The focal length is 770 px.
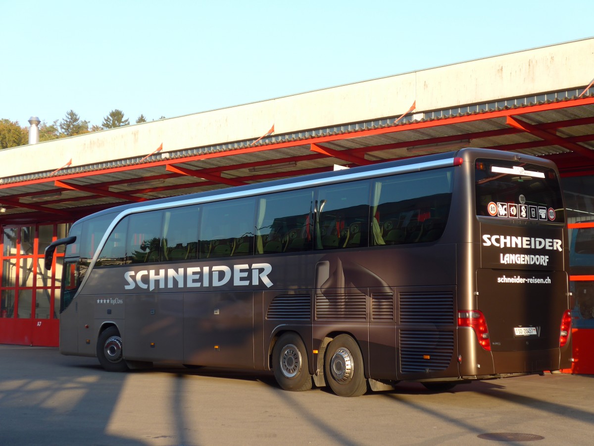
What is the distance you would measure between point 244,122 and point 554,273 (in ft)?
27.6

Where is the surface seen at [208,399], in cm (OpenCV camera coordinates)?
(-134, 266, 1170)

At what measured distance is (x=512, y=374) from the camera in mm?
10758

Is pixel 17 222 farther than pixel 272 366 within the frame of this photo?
Yes

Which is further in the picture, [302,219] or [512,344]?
[302,219]

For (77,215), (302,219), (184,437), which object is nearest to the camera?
(184,437)

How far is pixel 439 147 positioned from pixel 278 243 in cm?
445

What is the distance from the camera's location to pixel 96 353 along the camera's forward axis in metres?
17.1

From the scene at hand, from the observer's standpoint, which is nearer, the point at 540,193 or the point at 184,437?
the point at 184,437

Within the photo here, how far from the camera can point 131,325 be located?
16.2m

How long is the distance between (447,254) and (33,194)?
54.7 ft

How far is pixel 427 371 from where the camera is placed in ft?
34.8

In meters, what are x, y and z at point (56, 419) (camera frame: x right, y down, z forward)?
(-2.94, 2.40, 9.45)

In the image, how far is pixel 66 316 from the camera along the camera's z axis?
18172mm

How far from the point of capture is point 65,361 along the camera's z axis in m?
20.1

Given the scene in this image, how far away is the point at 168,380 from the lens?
49.1 ft

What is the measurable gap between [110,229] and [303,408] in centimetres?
784

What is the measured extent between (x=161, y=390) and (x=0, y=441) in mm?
5151

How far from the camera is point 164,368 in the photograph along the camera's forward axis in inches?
727

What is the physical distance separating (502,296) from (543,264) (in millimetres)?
1032

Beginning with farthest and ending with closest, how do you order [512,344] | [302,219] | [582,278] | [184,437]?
[582,278] > [302,219] > [512,344] > [184,437]

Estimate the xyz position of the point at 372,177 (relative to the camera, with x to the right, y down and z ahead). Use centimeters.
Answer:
(115, -69, 1174)

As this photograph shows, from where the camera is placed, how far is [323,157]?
17.0 meters
